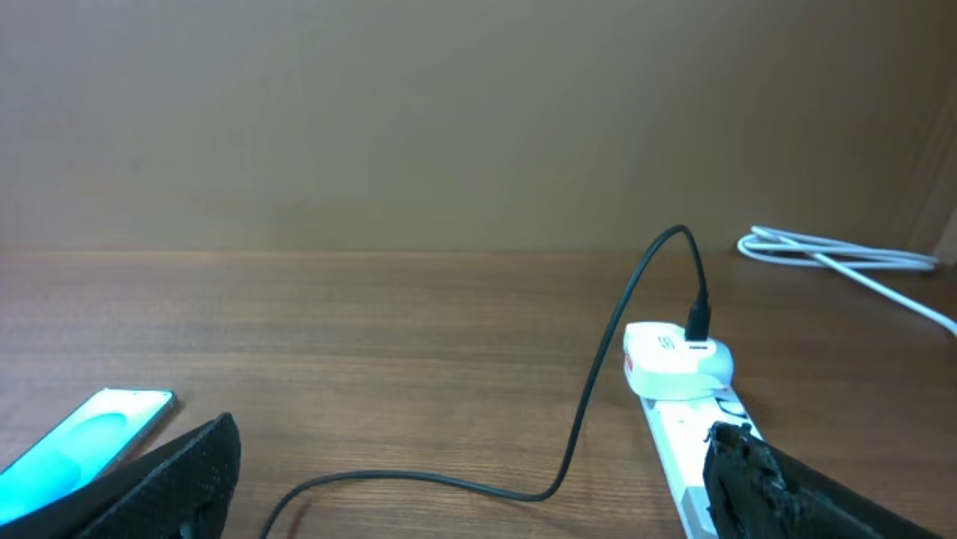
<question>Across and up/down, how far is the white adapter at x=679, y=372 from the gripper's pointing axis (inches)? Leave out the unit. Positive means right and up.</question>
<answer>(5, -5)</answer>
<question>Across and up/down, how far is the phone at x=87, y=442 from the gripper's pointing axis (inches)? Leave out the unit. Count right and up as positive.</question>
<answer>(-11, -7)</answer>
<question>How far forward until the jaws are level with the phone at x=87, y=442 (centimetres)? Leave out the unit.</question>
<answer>18</answer>
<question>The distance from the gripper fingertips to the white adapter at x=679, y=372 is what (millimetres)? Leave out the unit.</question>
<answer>275</answer>
